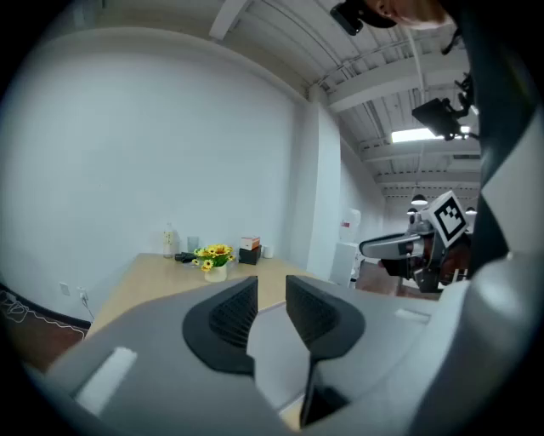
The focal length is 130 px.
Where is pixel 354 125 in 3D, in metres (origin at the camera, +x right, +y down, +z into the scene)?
(1.593, -1.773, 1.921)

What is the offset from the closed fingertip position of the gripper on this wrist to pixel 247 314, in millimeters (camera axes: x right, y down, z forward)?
(-28, 29, -17)

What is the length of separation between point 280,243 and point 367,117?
264.0 centimetres

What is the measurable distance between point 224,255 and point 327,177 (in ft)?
4.46

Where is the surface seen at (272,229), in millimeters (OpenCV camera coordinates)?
(7, 122, 1251)

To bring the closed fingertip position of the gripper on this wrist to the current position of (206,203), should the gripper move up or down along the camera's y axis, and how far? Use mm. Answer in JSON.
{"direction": "up", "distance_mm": 153}

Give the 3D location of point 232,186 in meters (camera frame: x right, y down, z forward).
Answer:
(-0.307, -0.243, 0.966)

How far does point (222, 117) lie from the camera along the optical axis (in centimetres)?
84.0

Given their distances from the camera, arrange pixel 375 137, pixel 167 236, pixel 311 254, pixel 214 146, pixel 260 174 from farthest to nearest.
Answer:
pixel 375 137 → pixel 311 254 → pixel 260 174 → pixel 214 146 → pixel 167 236

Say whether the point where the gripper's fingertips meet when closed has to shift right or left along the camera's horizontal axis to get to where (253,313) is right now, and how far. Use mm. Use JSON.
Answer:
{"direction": "left", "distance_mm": 24}

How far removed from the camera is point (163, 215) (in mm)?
685

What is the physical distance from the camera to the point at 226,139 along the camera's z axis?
35.08 inches

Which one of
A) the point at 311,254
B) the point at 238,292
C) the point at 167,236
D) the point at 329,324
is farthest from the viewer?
the point at 311,254

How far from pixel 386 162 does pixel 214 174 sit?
4034 mm

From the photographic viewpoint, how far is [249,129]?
99.7 centimetres

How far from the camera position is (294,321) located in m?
0.10

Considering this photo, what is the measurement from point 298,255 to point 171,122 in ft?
5.26

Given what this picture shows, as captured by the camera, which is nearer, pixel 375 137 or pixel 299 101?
pixel 299 101

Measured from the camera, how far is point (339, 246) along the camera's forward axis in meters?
1.69

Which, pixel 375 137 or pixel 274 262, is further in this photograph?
pixel 375 137

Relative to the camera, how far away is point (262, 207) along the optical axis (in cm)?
115.6

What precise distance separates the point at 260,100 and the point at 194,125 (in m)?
0.74

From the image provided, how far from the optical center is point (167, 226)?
68.7cm

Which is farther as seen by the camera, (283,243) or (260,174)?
(283,243)

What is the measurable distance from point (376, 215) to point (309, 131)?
13.154 ft

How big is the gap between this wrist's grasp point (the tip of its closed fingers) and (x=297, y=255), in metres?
1.32

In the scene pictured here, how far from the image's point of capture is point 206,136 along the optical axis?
31.39 inches
